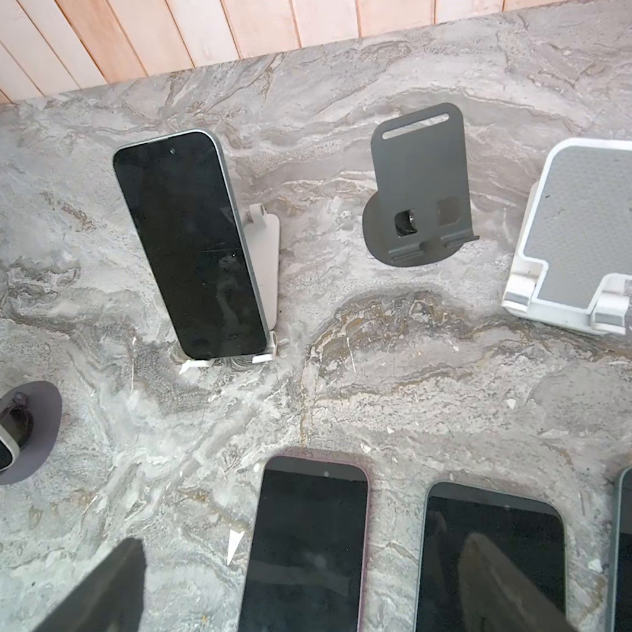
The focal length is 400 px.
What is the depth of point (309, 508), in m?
0.242
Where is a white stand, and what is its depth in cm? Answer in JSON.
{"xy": [259, 223], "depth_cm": 35.1}
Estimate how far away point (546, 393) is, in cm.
24.7
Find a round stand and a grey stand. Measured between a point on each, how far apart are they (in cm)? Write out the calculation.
Round stand: at (29, 408), depth ≈ 35.3 cm
Grey stand: at (418, 215), depth ≈ 27.2 cm
Gap across the image ≈ 34.8 cm
Depth gap = 35.3 − 27.2 = 8.1 cm
Straight-line distance = √(gap across the image² + depth gap²) = √(34.8² + 8.1²) = 35.7 cm
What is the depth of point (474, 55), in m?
0.383
